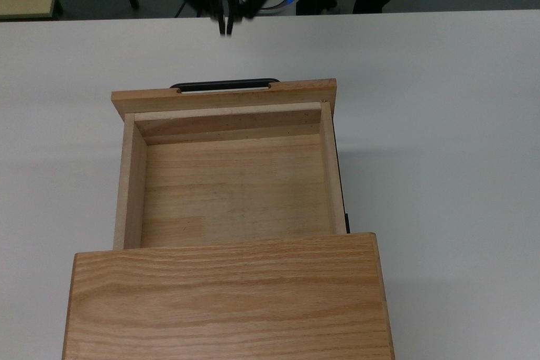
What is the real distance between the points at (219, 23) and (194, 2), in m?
0.05
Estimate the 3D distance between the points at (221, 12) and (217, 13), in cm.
1.7
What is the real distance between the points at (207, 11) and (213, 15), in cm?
1.1
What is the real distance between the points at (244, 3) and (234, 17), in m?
0.02
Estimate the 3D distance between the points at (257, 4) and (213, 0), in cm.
5.9
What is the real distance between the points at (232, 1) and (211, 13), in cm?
5.1
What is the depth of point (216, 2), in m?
0.63
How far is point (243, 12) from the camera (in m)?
0.66
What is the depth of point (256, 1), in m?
0.63
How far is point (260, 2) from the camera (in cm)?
63.4
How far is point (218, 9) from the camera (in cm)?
64.1
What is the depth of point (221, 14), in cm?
66.3
